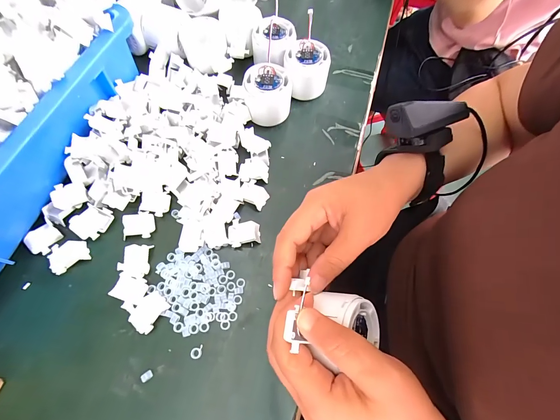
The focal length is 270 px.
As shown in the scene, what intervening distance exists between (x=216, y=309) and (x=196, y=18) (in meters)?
0.377

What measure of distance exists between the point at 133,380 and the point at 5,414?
0.101 meters

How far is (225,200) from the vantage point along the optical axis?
29.5 cm

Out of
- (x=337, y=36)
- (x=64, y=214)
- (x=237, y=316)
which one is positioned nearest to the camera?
(x=237, y=316)

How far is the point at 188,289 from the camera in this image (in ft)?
0.869

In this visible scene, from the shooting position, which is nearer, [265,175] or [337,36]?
[265,175]

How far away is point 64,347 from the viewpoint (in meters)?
0.243

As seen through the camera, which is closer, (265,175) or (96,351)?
(96,351)

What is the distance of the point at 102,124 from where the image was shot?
29.9cm

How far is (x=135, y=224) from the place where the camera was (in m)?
0.285

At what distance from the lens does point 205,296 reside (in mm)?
262

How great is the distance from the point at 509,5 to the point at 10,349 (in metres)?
0.907

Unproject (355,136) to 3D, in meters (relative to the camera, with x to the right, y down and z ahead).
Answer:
(0.099, -0.096, 0.352)

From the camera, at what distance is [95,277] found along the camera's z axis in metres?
0.269

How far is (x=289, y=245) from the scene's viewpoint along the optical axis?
8.32 inches

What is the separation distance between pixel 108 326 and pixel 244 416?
0.484 ft

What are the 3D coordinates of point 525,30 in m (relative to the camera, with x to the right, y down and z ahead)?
(0.486, -0.355, 0.535)

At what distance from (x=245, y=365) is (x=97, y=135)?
0.283m

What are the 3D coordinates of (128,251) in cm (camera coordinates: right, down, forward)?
(-15.2, 4.2, 27.2)

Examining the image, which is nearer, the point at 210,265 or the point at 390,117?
the point at 390,117

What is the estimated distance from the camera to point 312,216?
0.216 meters

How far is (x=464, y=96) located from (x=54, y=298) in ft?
1.622

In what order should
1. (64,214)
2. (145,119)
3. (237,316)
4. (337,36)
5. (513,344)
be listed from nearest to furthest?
(513,344), (237,316), (64,214), (145,119), (337,36)
